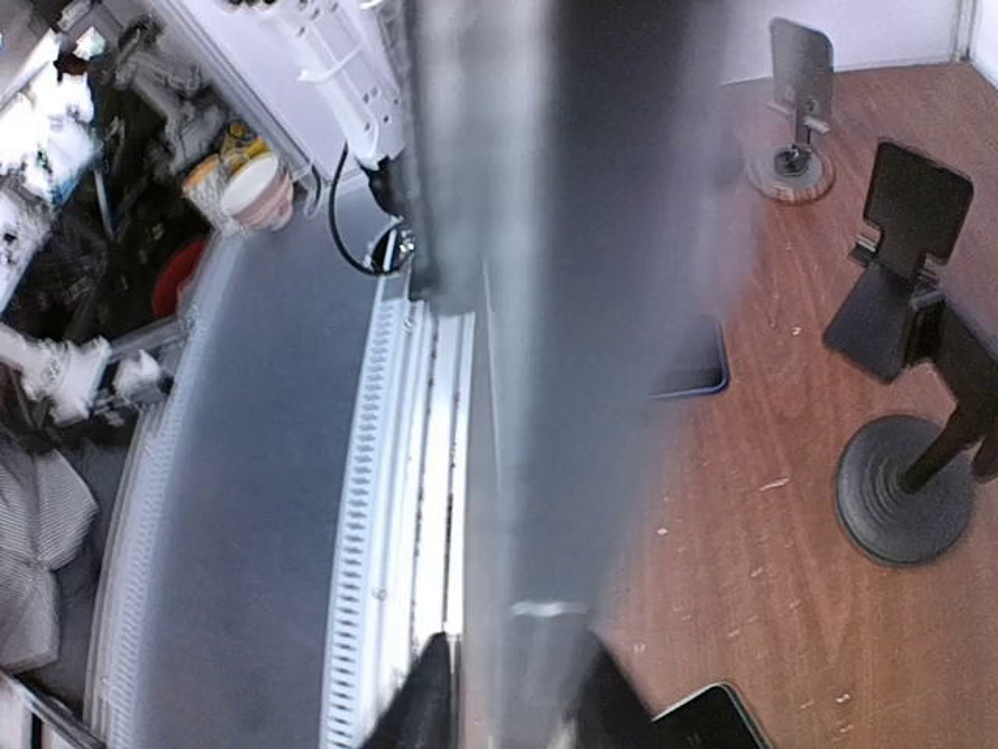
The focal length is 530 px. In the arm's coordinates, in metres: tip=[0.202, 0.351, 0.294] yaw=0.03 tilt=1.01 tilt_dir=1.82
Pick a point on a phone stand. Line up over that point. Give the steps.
Phone stand: pixel (906, 475)
Spot straight below the gripper: (653, 657)
Offset right in the picture ~ 0.191 m
Offset up in the picture ~ 0.085 m
Picture right, in the arm's axes = (cos(yaw), sin(yaw)) = (cos(0.03), sin(0.03)) = (1.000, 0.030)
Picture up, in the arm's axes = (-sin(yaw), cos(yaw)) = (-0.030, 1.000)
Move = offset right * picture right + offset up * picture up = 0.191 * (1.000, 0.030) + 0.085 * (-0.030, 1.000) = (0.188, 0.091) m
Target = tip + move = (0.202, 0.351) + (0.188, 0.091) = (0.390, 0.442) m
Length of the move = sqrt(0.188**2 + 0.091**2) = 0.209 m
Lined up to begin with (within 0.02 m)? 0.209 >= 0.02, so no
